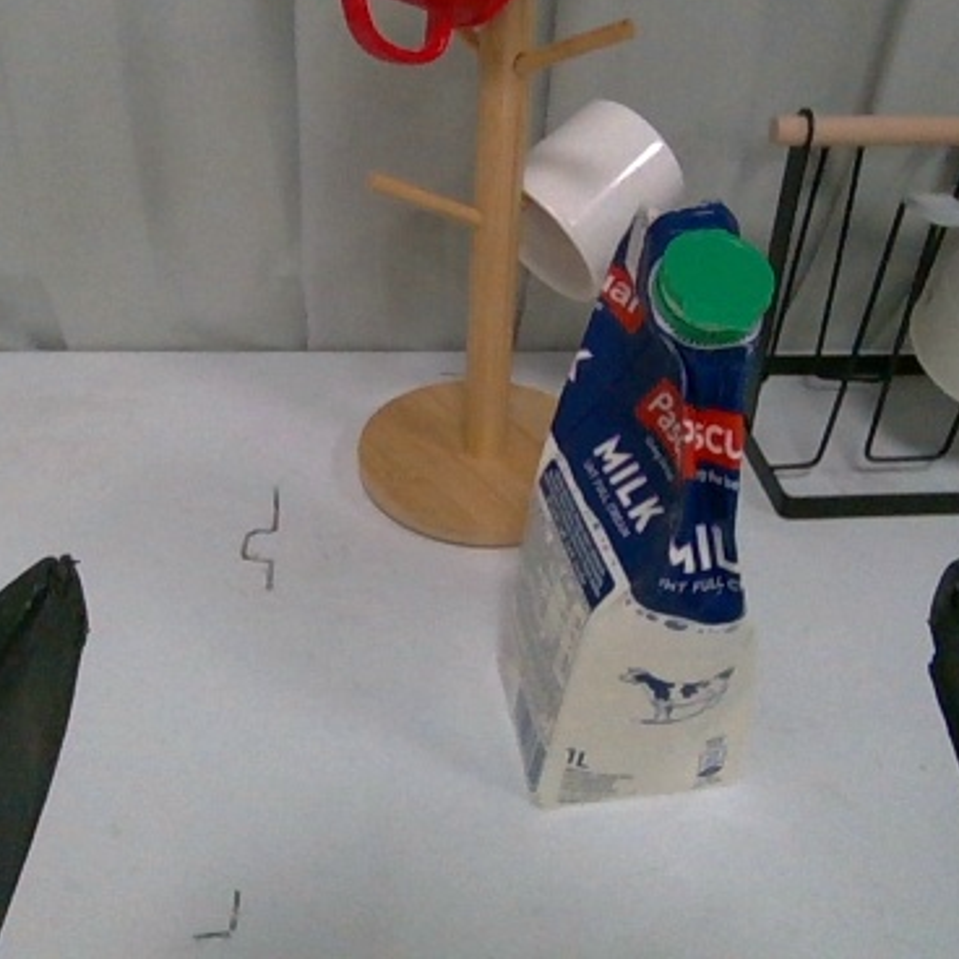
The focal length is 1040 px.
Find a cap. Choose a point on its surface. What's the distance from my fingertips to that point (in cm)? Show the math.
Where the fingertips would meet: pixel (484, 568), depth: about 10.2 cm
Cap: pixel (715, 280), depth: about 27.4 cm
Ahead = object depth - fingertip depth = 27.4 - 10.2 = 17.2 cm
Right of the fingertips: about 7.6 cm
Down from the fingertips: about -4.0 cm
Straight-line distance = sqrt(ahead^2 + right^2 + down^2) = sqrt(17.2^2 + 7.6^2 + (-4.0)^2) = 19.2 cm
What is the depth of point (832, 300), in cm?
57.0
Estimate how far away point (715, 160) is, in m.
0.541
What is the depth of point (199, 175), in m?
0.542
